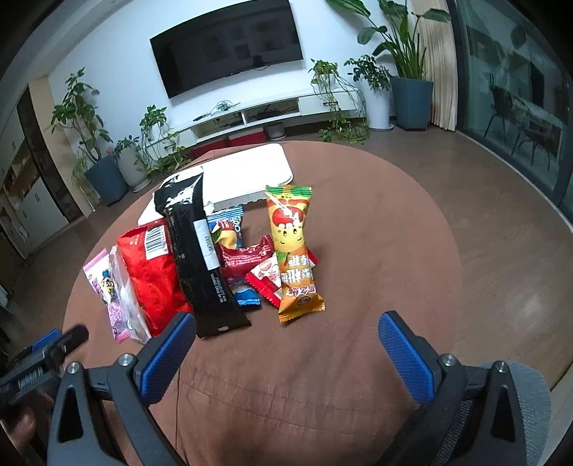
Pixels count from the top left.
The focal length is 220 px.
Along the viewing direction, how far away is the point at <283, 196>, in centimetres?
Somewhere near 19.4 cm.
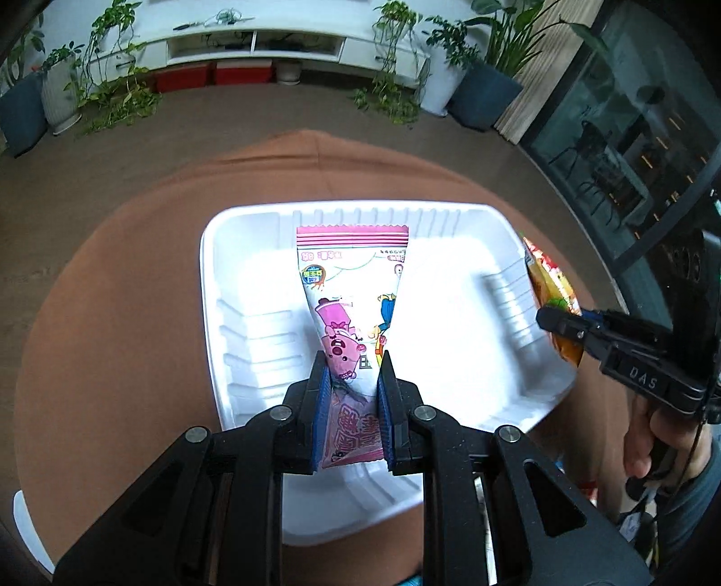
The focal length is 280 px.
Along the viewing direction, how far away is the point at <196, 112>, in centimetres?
Somewhere near 114.5 cm.
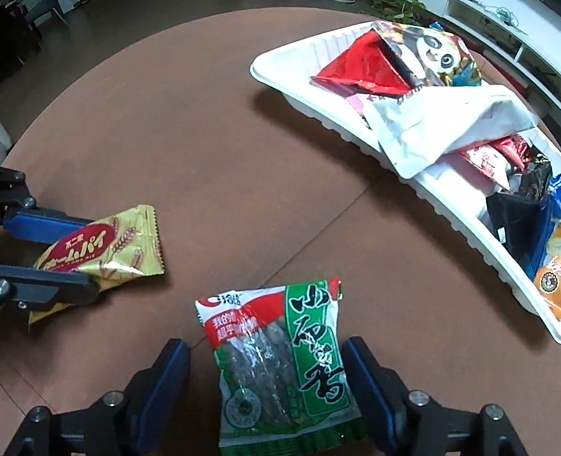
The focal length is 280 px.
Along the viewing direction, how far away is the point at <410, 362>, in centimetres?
Somewhere near 11.4 cm.
